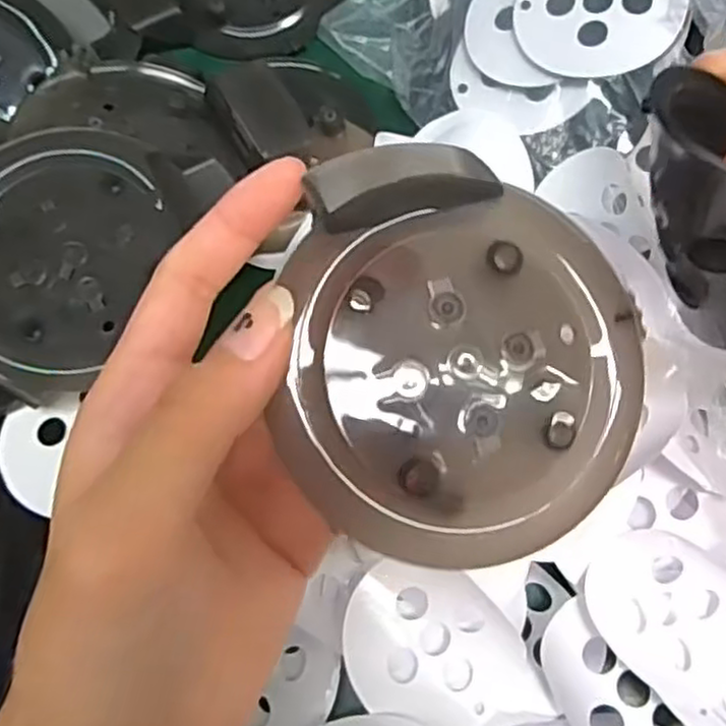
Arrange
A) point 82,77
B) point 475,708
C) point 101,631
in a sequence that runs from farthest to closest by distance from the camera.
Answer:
point 82,77 > point 475,708 > point 101,631

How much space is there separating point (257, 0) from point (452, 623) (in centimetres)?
28.1

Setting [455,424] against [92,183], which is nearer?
[455,424]

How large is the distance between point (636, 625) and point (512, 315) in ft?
0.402

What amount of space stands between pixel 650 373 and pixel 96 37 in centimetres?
25.6

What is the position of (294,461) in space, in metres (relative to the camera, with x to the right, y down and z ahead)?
(-0.014, 0.021, 0.161)

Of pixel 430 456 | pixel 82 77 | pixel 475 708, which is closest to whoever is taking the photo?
pixel 430 456

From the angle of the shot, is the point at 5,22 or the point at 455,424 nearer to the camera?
the point at 455,424

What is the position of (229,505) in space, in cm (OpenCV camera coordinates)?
(-3.2, 3.6, 18.6)

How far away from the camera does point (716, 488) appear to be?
0.208 m

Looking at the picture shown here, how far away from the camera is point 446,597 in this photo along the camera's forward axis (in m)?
0.243

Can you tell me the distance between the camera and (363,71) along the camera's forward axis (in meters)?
0.317

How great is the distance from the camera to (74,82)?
0.287 metres

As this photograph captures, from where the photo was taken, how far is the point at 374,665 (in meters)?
0.235

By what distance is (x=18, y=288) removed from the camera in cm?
25.5

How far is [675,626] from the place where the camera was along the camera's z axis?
0.755 feet

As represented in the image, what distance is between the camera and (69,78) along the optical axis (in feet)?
0.942

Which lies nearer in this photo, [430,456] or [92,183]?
[430,456]

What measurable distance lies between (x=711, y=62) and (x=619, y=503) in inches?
5.67

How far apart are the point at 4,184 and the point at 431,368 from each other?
0.177 meters

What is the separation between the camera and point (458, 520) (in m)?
0.163

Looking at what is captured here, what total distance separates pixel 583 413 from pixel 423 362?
0.135 ft

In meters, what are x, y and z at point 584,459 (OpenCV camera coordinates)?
(0.054, 0.023, 0.168)
